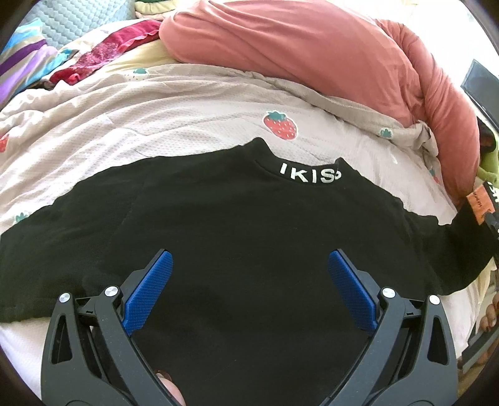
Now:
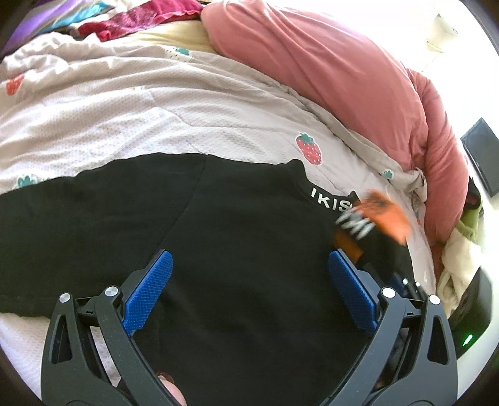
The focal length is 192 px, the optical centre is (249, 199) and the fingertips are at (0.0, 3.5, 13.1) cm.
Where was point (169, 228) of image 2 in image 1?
[113, 231]
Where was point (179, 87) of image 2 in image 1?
[134, 104]
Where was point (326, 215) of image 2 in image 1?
[304, 191]
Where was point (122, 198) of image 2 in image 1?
[81, 212]
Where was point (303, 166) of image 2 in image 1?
[265, 143]
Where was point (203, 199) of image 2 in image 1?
[147, 200]
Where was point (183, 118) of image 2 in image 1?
[138, 130]
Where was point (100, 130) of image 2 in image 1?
[71, 161]
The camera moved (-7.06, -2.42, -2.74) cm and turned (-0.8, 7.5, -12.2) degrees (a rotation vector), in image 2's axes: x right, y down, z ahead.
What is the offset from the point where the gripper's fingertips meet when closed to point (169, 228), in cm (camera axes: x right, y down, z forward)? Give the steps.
Same point in image 1: (113, 231)
Lens distortion: too large to triangulate
Estimated depth ~ 14.5 cm
Right of the camera ~ -6.5 cm
Down from the camera ~ 2.4 cm
Offset = (right, down, depth) - fingertips = (-6.5, 2.4, 14.5) - (0.0, 3.5, 13.1) = (-6.5, -1.1, 1.4) cm
Between the fingers? no
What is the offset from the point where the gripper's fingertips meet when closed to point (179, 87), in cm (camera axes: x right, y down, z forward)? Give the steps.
Same point in image 1: (134, 104)
Lens distortion: too large to triangulate
Estimated depth ~ 24.1 cm
Right of the camera ~ -10.6 cm
Down from the camera ~ -16.9 cm
Offset = (right, down, depth) - fingertips = (-10.6, -16.9, 24.1) - (0.0, 3.5, 13.1) = (-10.6, -20.4, 11.0) cm
Between the fingers? no
